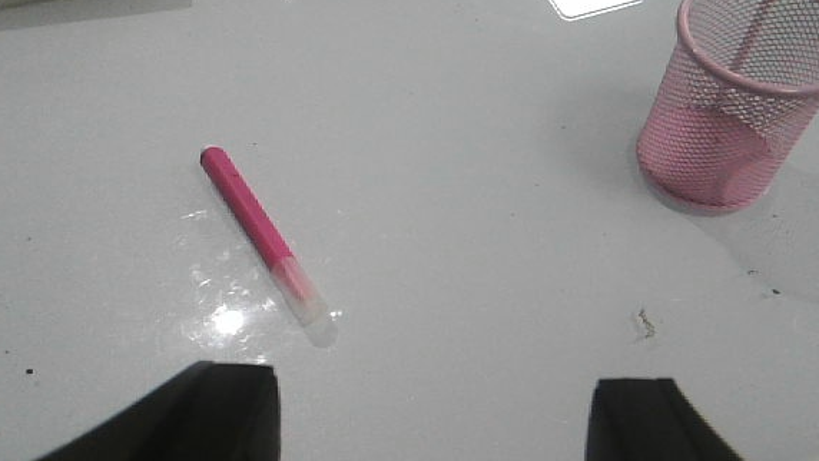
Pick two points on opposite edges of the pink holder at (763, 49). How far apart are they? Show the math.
Real span ≈ 8.0 cm
Opposite edges: (677, 43), (800, 135)
Span in pixels = √((800 − 677)² + (135 − 43)²) = 154 px
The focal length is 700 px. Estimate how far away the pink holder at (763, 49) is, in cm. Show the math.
Distance from the camera = focal length × real span ÷ span in pixels = 700 × 8.0 ÷ 154 = 36.4 cm
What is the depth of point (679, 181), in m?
0.405
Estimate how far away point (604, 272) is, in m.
0.389
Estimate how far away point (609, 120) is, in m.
0.450
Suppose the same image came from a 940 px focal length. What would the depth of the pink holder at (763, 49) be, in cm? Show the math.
Distance from the camera = focal length × real span ÷ span in pixels = 940 × 8.0 ÷ 154 = 48.8 cm
